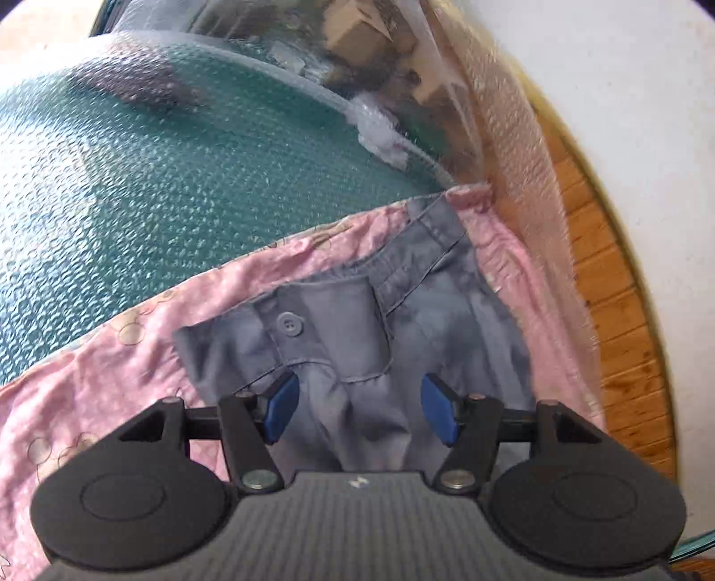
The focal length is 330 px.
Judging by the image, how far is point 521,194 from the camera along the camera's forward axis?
0.410m

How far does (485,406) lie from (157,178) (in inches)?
10.56

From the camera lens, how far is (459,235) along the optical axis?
0.397 metres

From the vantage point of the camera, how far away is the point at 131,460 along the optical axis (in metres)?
0.056

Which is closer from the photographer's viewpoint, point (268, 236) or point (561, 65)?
point (268, 236)

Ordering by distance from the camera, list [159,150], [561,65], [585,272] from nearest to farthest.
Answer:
1. [159,150]
2. [561,65]
3. [585,272]

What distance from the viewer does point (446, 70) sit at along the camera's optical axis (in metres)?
0.358

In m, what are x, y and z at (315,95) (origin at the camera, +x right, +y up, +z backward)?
(-0.056, 0.268, -0.362)

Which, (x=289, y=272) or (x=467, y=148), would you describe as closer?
(x=289, y=272)

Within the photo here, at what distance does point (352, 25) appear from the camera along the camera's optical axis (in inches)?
12.28

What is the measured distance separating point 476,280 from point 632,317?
0.375 m

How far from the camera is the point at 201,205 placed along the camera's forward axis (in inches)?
9.23

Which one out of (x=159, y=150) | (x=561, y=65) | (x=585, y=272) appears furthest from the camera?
(x=585, y=272)

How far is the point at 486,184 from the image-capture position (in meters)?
0.492

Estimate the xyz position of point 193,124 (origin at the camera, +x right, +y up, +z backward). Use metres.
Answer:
(-0.155, 0.171, -0.250)

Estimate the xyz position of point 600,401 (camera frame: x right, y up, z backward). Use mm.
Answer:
(524, -205, -574)

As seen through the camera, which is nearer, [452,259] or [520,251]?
[452,259]

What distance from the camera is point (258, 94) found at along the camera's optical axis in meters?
0.304

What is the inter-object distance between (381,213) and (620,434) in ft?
2.489

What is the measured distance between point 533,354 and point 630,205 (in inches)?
12.29

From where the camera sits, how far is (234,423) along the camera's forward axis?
8.3cm

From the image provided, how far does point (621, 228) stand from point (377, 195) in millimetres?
424

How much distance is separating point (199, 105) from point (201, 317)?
217 mm
